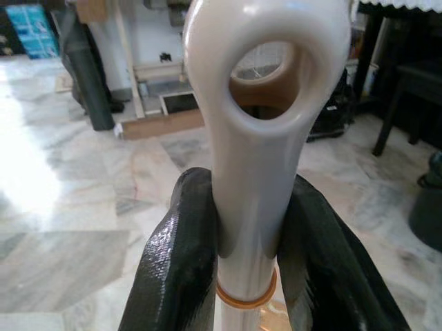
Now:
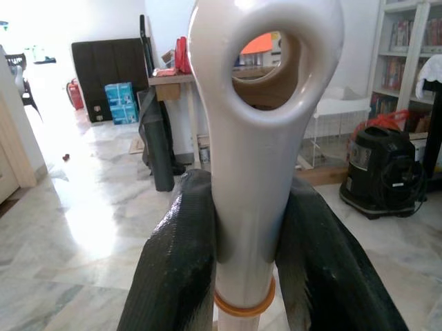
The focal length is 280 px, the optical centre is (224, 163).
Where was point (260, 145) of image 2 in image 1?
moved
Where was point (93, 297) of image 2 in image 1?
[40, 243]
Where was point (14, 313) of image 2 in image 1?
out of view
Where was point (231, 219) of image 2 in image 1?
on the gripper
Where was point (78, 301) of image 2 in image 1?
[23, 248]
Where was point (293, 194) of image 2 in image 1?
on the gripper
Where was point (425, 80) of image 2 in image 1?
[360, 2]
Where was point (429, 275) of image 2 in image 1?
[353, 184]
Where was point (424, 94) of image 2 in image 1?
[358, 17]
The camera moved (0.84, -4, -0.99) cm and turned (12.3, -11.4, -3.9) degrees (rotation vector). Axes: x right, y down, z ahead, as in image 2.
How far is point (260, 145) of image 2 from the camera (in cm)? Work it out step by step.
Same point in image 1: it moved, so can't triangulate
Estimated depth ≈ 6.0 cm
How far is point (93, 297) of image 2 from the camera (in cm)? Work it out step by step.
Same point in image 1: (40, 243)
Lens distortion: small
With the camera's turn undone = (40, 243) rotated by (-12.3, 11.4, 3.9) degrees = (94, 290)
Disparity in y = 290 - 297 = -7 px, too small to triangulate
Estimated depth ≈ 106.4 cm
